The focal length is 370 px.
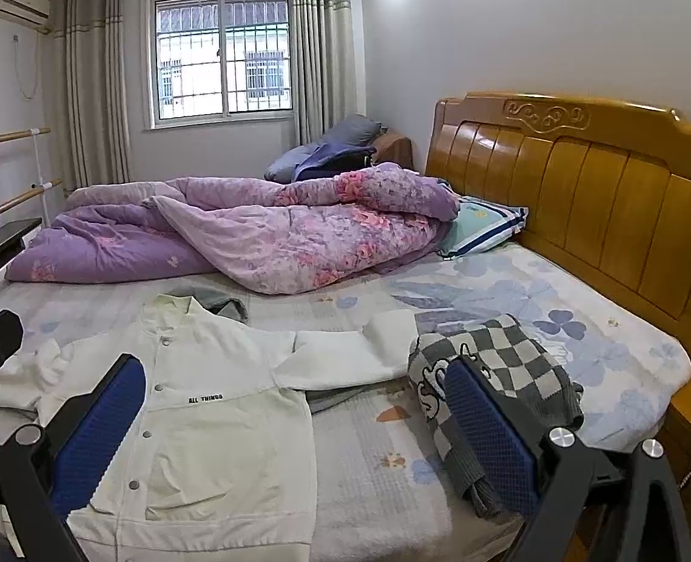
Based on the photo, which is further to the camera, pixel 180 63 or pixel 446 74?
pixel 180 63

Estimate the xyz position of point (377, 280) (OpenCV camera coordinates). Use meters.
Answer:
(0.093, -0.002, 1.095)

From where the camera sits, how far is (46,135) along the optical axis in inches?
89.72

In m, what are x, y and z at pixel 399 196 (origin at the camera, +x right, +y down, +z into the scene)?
(0.174, -0.263, 1.147)

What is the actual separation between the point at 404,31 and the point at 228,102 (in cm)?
175.3

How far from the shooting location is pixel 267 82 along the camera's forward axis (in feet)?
10.07

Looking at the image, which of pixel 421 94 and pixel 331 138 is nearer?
pixel 421 94

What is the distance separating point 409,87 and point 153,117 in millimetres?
2260

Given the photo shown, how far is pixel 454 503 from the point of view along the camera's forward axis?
1.468 feet

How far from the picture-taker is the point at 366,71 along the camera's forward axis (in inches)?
121.57

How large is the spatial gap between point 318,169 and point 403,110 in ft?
2.72

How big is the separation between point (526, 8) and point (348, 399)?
1.62 m

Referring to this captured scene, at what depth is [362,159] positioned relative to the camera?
243.8cm

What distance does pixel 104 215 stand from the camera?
128.5 cm

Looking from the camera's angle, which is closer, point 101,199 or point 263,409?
point 263,409

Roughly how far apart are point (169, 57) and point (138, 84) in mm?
412

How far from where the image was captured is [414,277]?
1.11m

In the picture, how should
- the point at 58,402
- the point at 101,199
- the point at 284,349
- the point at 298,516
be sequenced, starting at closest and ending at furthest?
1. the point at 298,516
2. the point at 58,402
3. the point at 284,349
4. the point at 101,199

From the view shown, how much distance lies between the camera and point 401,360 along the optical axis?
706mm

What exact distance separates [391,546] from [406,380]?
338 millimetres

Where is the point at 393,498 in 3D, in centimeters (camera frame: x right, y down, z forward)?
(7.8, 30.7, 45.9)

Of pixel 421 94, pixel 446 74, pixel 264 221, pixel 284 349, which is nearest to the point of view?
pixel 284 349

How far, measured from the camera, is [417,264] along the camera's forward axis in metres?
1.19
